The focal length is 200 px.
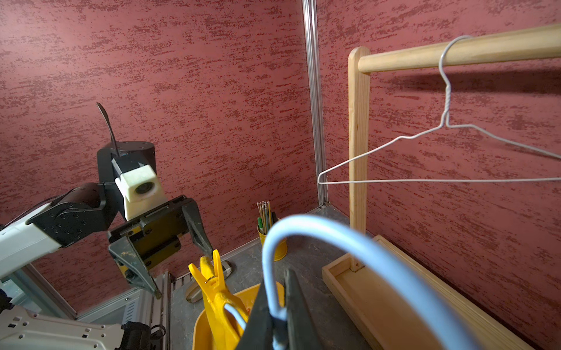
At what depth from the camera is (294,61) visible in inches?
28.34

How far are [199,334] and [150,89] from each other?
0.627 m

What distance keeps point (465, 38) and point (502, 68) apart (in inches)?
6.69

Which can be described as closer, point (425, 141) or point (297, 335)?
point (297, 335)

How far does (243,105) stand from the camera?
0.684 meters

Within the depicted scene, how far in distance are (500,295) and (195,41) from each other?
0.964m

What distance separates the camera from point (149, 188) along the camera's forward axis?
0.777 ft

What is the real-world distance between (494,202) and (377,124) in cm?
30.4

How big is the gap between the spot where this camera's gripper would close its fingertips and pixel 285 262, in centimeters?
65.4

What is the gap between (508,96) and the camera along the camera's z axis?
335 mm

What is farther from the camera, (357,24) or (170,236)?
(357,24)

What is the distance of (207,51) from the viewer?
58.8 cm

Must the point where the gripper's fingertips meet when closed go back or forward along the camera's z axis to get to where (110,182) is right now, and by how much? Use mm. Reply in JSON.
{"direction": "forward", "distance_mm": 201}

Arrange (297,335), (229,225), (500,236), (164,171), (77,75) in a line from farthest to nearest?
(229,225) > (164,171) > (77,75) > (500,236) > (297,335)

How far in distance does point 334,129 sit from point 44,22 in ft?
2.721

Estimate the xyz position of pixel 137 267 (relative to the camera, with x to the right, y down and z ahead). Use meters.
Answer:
(-0.154, 0.099, 0.216)

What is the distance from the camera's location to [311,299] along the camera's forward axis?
574 millimetres

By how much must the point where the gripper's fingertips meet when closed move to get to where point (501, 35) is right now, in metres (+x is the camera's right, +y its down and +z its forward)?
(0.246, -0.189, 0.119)

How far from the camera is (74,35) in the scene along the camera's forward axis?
0.460 metres

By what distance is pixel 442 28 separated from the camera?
0.383 meters

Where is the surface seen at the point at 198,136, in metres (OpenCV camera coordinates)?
(-0.258, -0.106, 0.650)

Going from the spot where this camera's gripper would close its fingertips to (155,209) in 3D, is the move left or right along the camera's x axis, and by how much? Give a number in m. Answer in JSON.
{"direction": "left", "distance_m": 0.171}

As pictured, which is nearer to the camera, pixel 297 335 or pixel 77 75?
pixel 297 335

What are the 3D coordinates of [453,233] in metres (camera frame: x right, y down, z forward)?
(0.440, 0.145, 0.488)

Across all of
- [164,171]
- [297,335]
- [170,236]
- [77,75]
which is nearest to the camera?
[297,335]

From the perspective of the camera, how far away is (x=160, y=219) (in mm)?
263

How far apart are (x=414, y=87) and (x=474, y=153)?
18.2cm
